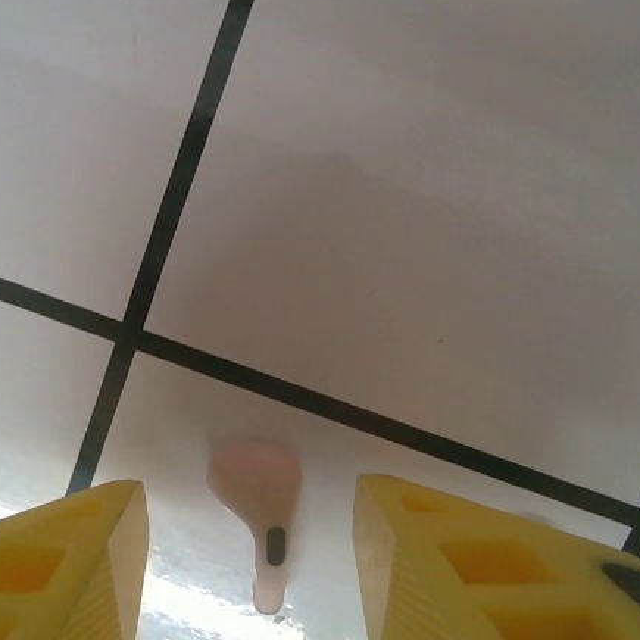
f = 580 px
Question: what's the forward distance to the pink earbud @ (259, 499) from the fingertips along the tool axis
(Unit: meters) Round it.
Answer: roughly 0.01 meters

